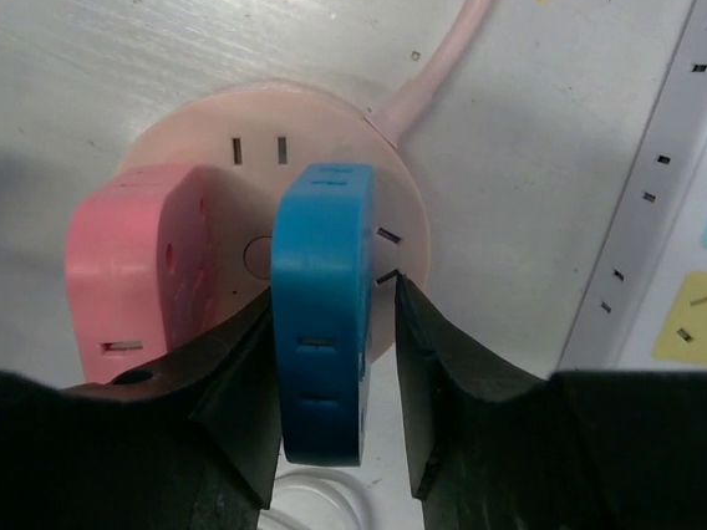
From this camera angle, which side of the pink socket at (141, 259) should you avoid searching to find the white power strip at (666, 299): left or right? Left
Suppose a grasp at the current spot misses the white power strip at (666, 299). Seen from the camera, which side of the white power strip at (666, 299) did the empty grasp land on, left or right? Left
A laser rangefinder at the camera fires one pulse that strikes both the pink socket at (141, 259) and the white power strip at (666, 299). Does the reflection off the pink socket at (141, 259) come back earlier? Yes
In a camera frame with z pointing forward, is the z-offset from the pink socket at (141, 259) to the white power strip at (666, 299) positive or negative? Positive
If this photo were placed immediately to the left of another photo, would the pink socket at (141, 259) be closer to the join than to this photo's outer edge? No
